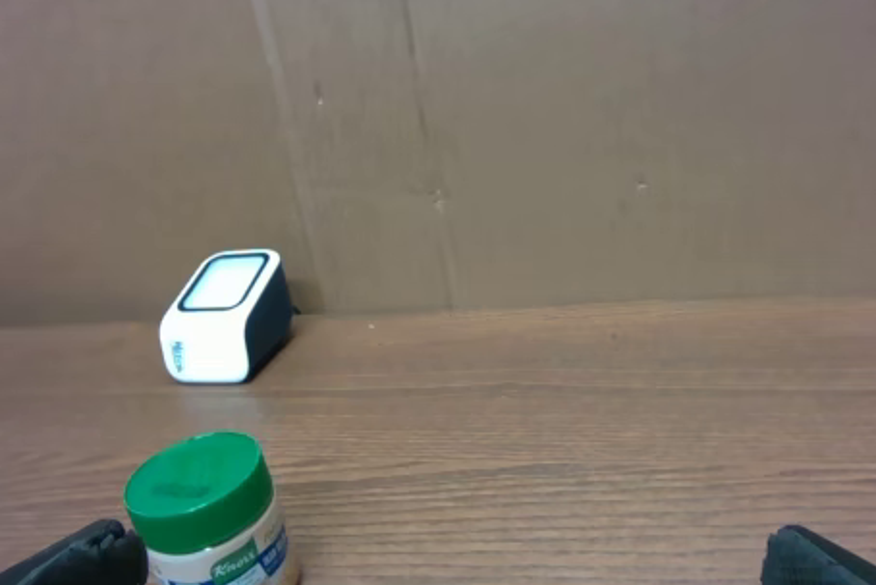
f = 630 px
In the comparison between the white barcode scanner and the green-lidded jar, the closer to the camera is the green-lidded jar.
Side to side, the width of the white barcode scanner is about 4.5 in.
